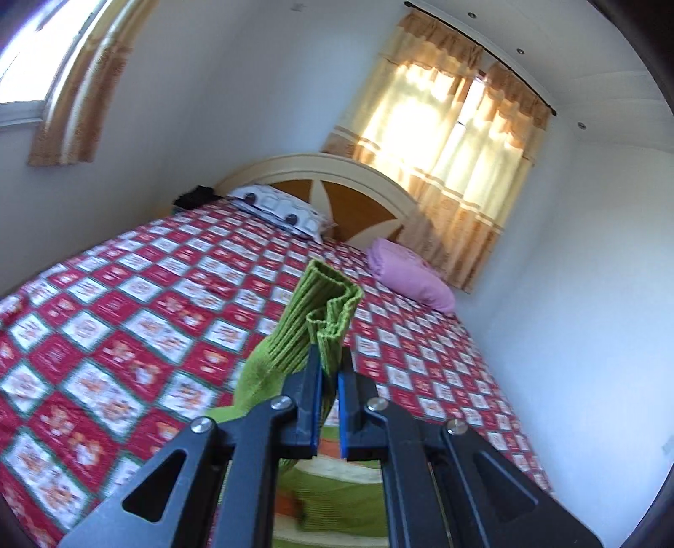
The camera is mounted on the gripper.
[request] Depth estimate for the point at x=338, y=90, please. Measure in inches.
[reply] 55.2 in
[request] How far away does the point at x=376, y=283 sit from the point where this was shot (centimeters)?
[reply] 128.5 cm
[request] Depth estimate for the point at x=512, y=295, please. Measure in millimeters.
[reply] 1875 mm
